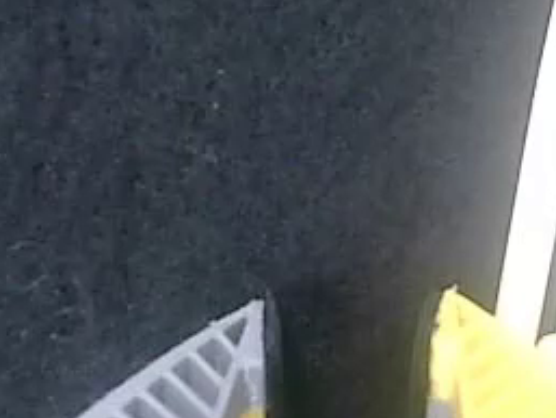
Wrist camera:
Measured from the camera, the point at (111, 40) is 124 millimetres away.
The depth of the point at (429, 163) is 124 millimetres.
The camera sees the point at (290, 20) at a depth of 124 millimetres.
The point at (109, 148) sits 124 millimetres from the camera.
The depth of the point at (364, 317) is 125 millimetres.
Between the point at (109, 148) and the point at (59, 3), the distance is 19 millimetres.
